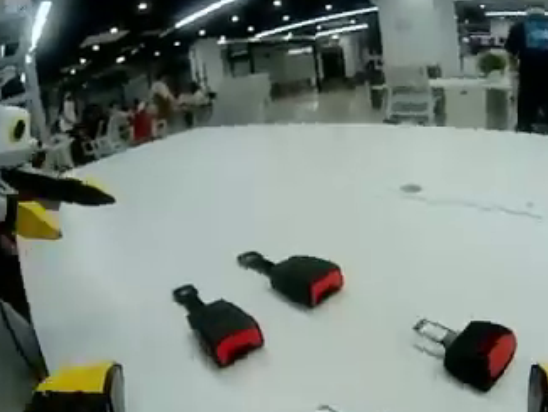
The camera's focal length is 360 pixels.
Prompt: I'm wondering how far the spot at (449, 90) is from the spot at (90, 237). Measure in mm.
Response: 3147mm

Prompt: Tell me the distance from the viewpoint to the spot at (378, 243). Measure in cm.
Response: 47.6cm

